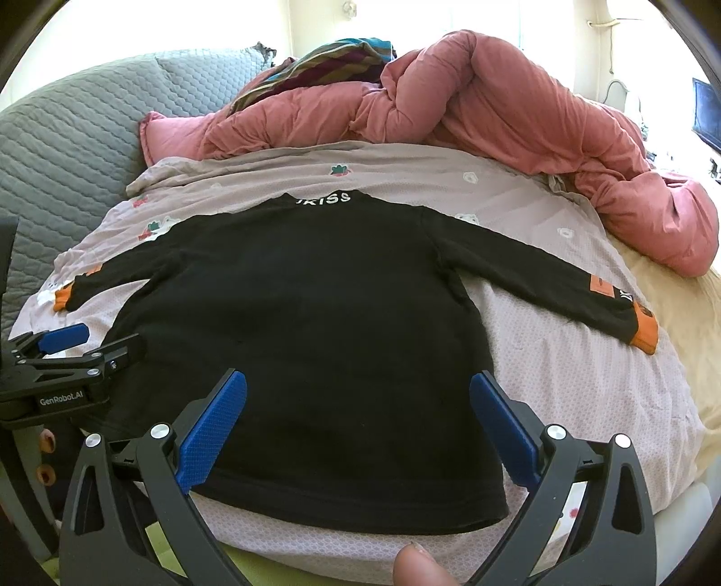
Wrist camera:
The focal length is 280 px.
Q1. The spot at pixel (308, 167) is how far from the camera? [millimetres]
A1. Somewhere near 581 millimetres.

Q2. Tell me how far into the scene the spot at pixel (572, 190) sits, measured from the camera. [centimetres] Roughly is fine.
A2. 47 centimetres.

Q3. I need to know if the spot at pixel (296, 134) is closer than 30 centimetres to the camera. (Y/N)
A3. N.

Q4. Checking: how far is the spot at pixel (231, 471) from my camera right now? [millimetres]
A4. The spot at pixel (231, 471) sits about 154 millimetres away.

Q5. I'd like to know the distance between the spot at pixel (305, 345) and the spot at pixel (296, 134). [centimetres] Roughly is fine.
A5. Just about 60 centimetres.

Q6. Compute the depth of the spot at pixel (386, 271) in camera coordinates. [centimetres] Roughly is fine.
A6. The depth is 31 centimetres.

